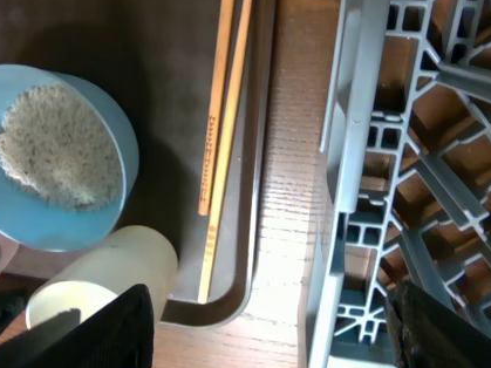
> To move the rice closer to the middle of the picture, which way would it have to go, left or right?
right
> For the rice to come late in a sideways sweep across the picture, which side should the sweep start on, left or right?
right
